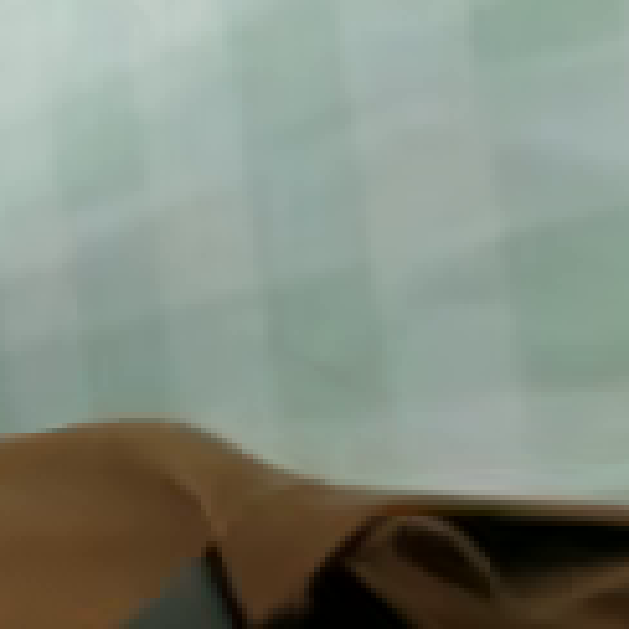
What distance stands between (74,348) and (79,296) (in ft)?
0.057

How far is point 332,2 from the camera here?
32.5 centimetres

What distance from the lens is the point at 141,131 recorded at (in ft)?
1.206

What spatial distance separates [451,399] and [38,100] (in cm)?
18.0

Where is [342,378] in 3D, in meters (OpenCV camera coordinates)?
(0.008, 0.018, 0.328)

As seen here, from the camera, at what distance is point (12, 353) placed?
1.332 ft

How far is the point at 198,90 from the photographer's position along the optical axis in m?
0.354

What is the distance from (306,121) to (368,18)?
0.108 ft

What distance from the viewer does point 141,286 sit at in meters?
0.370

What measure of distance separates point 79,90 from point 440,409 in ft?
0.535

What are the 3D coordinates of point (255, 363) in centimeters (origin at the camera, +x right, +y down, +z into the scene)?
(-1.7, 1.4, 34.5)

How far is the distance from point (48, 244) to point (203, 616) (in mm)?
259

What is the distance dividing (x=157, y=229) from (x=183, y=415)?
58 mm

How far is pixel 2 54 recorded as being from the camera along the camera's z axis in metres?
0.403

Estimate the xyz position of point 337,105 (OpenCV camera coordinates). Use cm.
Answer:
(0.6, -5.7, 32.6)

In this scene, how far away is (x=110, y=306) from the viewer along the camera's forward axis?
1.240ft

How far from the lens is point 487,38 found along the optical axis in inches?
11.83

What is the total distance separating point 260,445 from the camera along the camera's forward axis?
34.5cm
